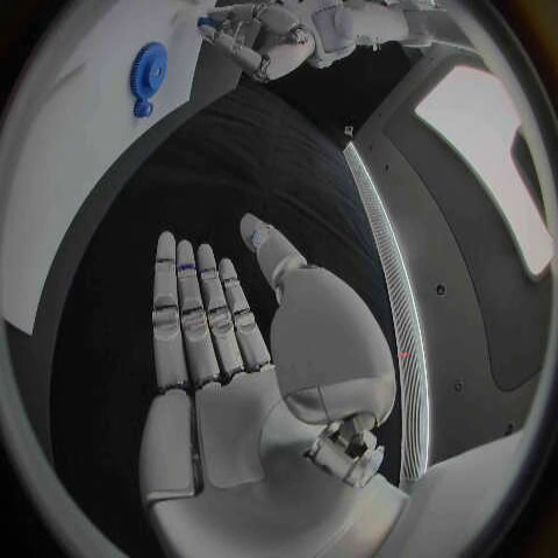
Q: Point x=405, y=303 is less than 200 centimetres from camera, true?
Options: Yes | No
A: Yes
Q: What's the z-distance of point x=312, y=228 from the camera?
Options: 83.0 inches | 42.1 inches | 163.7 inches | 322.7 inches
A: 42.1 inches
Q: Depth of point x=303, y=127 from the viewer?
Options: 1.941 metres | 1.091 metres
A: 1.941 metres
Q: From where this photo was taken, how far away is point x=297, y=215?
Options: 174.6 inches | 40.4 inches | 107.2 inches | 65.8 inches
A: 40.4 inches
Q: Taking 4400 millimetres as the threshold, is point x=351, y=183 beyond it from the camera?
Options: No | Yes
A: No
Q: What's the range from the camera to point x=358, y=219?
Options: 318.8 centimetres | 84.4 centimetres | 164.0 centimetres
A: 164.0 centimetres
